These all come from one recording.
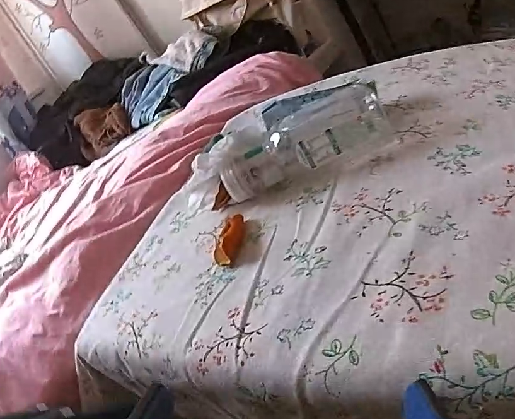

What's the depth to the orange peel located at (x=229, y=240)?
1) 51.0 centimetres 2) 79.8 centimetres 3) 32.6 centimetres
3
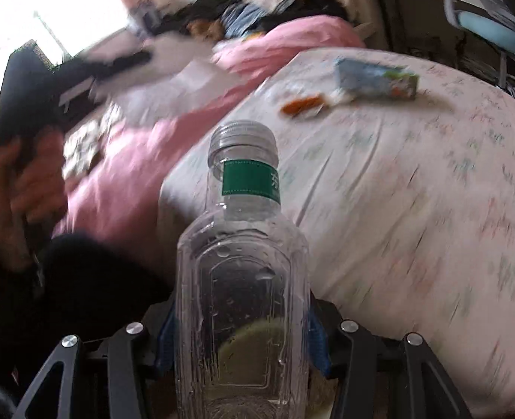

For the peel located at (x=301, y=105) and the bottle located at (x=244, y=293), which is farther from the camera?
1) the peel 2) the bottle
1
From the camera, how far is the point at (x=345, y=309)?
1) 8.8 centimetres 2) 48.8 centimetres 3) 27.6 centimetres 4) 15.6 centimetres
4
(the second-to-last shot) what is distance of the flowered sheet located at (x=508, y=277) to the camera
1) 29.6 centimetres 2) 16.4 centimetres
2
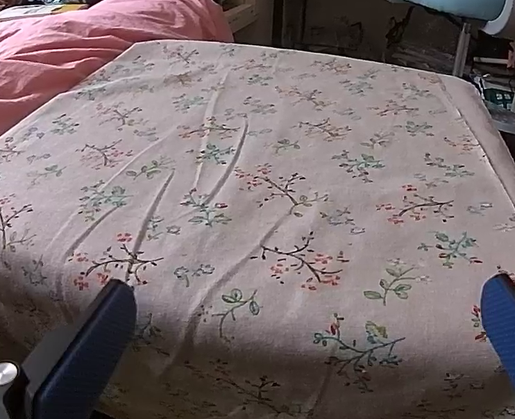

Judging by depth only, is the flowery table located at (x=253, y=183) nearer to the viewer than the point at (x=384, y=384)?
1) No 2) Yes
1
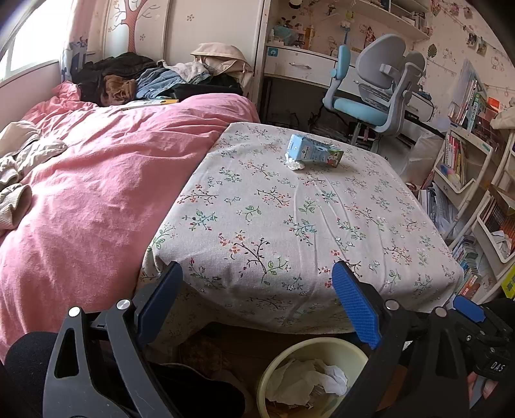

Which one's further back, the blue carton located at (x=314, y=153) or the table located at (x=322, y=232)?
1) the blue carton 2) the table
1
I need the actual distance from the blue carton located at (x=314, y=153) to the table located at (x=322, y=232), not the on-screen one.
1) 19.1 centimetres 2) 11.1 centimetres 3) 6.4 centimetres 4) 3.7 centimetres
1
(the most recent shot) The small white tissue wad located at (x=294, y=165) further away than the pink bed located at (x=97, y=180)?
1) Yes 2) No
1
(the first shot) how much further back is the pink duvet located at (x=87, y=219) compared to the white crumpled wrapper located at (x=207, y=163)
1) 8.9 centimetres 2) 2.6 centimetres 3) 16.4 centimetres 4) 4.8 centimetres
3
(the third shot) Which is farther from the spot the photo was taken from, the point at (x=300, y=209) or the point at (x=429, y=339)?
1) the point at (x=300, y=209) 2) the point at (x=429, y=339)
1
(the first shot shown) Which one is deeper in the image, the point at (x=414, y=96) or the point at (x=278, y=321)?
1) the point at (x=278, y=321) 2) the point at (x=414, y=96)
2
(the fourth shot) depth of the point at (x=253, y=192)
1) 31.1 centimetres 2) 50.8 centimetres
1
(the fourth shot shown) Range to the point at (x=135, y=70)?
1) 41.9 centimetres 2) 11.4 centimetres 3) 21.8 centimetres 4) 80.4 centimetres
4
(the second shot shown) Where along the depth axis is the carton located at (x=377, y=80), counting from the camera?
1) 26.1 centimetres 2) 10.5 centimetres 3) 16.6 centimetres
1
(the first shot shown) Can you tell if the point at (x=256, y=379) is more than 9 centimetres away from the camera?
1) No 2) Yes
2
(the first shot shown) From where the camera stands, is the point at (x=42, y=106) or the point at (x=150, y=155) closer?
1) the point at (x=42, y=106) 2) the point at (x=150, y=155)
2
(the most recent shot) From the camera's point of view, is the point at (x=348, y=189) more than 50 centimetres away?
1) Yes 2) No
2
